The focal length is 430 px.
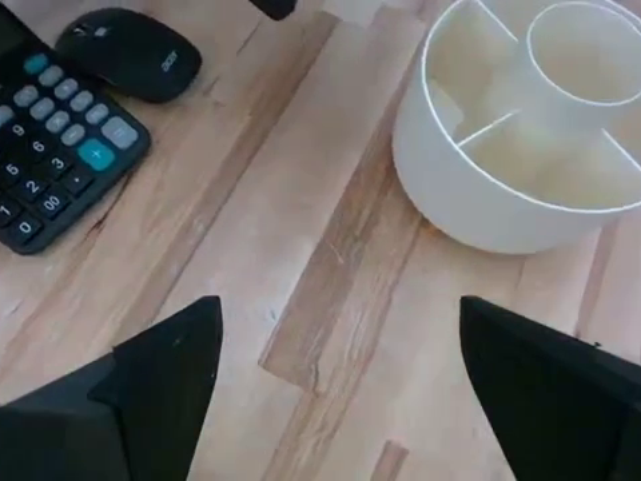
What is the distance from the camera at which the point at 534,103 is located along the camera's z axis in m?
0.221

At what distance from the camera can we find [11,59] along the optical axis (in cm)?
28.9

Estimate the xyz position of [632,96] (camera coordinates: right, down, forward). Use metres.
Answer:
(0.157, -0.072, 0.222)

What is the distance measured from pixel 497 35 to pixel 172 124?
0.224 metres

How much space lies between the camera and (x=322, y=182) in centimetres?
31.1

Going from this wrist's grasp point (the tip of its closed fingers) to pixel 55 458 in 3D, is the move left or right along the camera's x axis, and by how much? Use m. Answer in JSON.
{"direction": "left", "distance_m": 0.034}

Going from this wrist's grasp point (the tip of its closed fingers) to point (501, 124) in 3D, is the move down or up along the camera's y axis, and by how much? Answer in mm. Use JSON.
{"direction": "up", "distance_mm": 81}

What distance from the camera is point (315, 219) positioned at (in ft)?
0.986

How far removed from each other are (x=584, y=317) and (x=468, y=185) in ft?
0.471

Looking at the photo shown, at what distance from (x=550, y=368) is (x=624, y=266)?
0.296 m

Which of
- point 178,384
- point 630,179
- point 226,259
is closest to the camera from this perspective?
point 178,384

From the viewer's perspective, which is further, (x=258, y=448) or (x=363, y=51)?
(x=363, y=51)

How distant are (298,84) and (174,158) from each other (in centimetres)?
11.2

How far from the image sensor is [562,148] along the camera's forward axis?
23.4cm

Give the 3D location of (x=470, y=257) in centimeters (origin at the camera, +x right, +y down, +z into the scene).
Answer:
(10.3, 1.2, 30.2)

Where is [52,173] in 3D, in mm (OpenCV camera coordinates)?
(-176, -44, 275)

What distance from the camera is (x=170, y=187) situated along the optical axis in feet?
0.978

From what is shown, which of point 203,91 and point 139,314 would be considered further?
point 203,91

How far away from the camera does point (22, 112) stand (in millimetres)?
281

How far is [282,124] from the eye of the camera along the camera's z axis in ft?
1.065

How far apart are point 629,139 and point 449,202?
120mm

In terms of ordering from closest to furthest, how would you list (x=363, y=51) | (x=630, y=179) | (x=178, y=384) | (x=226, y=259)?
(x=178, y=384) → (x=630, y=179) → (x=226, y=259) → (x=363, y=51)

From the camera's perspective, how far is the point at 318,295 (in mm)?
282

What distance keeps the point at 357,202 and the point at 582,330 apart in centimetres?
17.2

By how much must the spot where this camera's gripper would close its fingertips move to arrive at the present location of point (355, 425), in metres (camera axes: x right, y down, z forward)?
(0.015, 0.089, 0.146)

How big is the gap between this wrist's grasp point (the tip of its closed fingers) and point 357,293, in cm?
17.7
